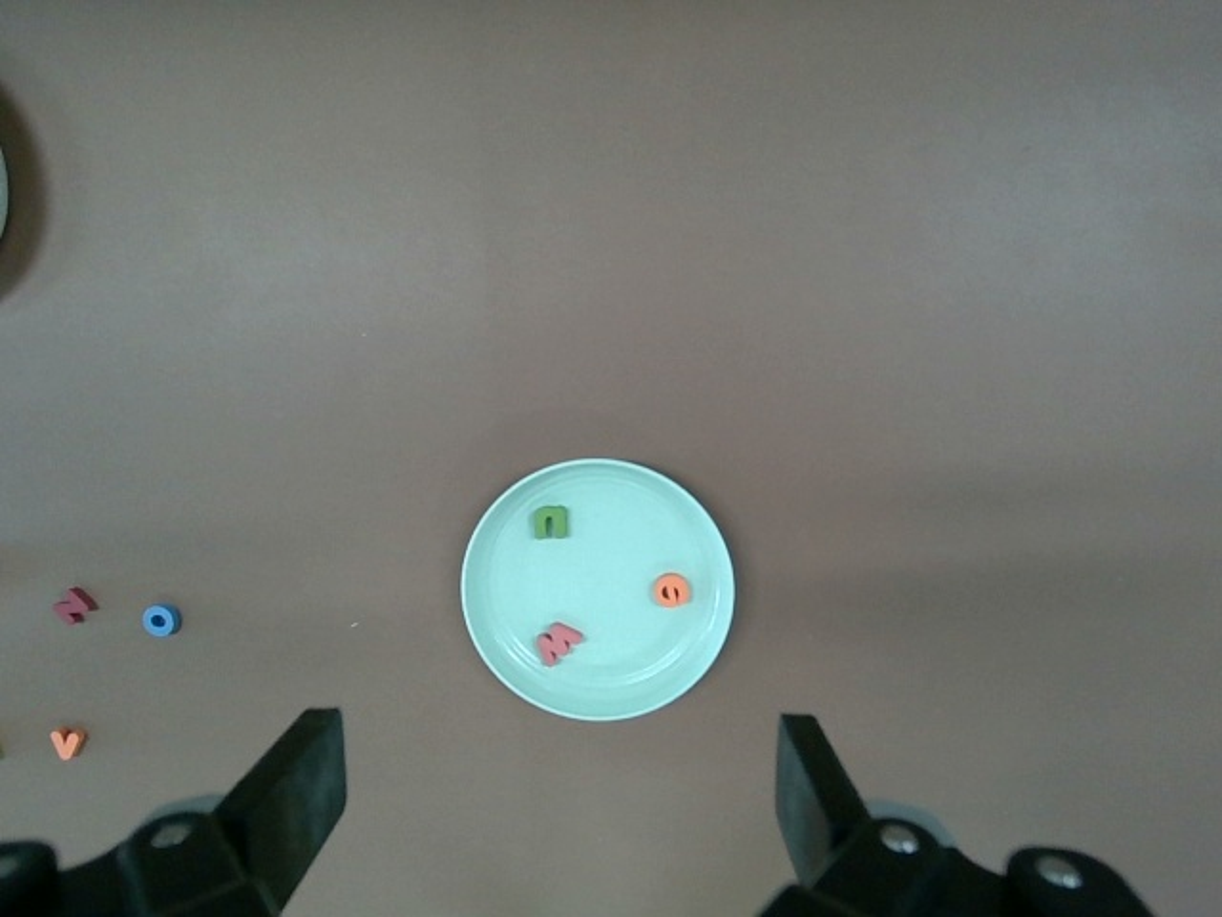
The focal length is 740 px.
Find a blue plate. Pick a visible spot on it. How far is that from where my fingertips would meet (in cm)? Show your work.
Where the fingertips would meet: at (567, 730), depth ≈ 16.4 cm
Blue plate: at (537, 574), depth ≈ 55.8 cm
Ahead = object depth - fingertip depth = 55.8 - 16.4 = 39.4 cm
Right of the fingertips ≈ -4.8 cm
Down from the fingertips ≈ 2.5 cm
Straight-line distance = √(ahead² + right² + down²) = √(39.4² + (-4.8)² + 2.5²) = 39.8 cm
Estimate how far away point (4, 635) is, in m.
0.59
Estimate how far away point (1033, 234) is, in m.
0.51
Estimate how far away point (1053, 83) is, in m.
0.49
